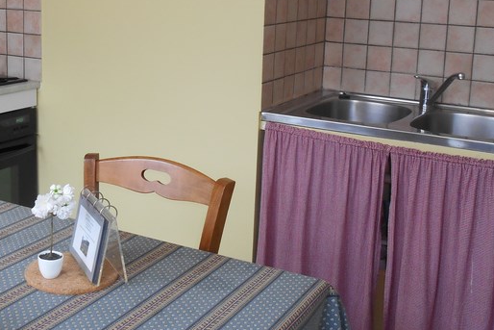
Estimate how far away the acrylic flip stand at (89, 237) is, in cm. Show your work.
Edge pixels: (83, 189), (98, 285)
Real span ≈ 20.0 cm
Span in the image = sqrt((98 - 83)^2 + (285 - 189)^2) = 97 px
Focal length ≈ 740 px
Distance = focal length * real span / span in the image = 740 * 20.0 / 97 = 152.6 cm
